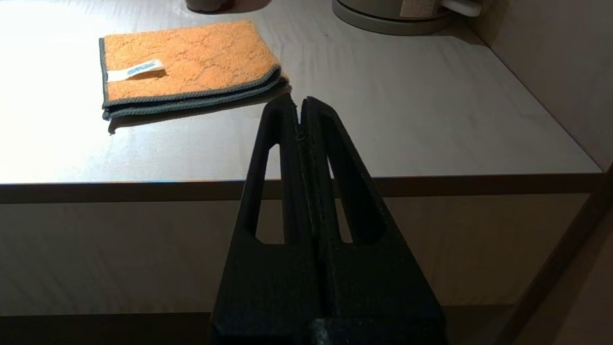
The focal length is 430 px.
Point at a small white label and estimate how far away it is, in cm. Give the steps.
Pixel: (150, 66)
Edges: (108, 77), (162, 64)
Apparent span = √((162 − 108)² + (77 − 64)²) = 56 px
Actual span ≈ 4.7 cm
Depth = focal length × actual span / apparent span = 430 × 4.7 / 56 = 36.1 cm
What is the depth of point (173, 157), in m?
0.312
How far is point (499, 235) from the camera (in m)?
0.334
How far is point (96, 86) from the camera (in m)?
0.385
